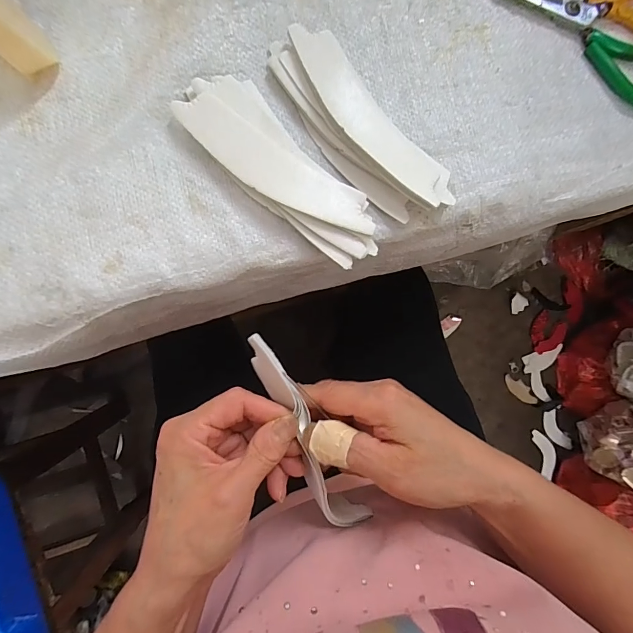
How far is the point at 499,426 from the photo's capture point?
102.4cm

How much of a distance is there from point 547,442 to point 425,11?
106.5 centimetres

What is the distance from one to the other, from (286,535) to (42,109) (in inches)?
13.18

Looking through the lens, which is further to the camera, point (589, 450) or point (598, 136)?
point (589, 450)

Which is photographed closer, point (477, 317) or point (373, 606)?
point (373, 606)

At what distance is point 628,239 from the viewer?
0.786 m

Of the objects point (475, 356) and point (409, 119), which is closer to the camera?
point (409, 119)

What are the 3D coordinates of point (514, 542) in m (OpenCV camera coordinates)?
(0.118, 0.135, 0.227)

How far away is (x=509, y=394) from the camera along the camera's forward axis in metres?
1.015

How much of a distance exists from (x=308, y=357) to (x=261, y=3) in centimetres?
66.1

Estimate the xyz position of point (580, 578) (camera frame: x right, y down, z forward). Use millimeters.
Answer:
(149, 148, 214)

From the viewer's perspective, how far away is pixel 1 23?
222mm

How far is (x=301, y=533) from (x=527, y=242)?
84.6cm

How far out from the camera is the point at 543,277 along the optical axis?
1038 millimetres

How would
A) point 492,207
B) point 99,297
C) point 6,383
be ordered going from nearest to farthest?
point 99,297 < point 492,207 < point 6,383

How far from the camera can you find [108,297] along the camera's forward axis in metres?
0.258

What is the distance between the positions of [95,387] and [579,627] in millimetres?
991

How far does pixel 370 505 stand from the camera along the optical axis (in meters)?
0.267

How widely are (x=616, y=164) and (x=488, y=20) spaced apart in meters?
0.149

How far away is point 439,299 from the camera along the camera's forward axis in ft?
3.267

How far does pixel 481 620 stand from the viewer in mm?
181

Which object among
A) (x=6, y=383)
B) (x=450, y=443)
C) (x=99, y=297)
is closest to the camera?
(x=450, y=443)

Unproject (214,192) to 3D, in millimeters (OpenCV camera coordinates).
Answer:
(-72, -87, 267)
